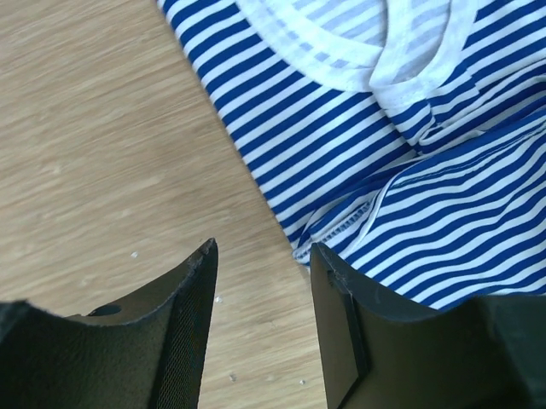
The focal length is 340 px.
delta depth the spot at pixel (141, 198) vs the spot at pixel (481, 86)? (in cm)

2.8 centimeters

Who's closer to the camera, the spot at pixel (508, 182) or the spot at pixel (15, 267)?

The spot at pixel (508, 182)

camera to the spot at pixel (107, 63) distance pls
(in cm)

19.8 centimeters

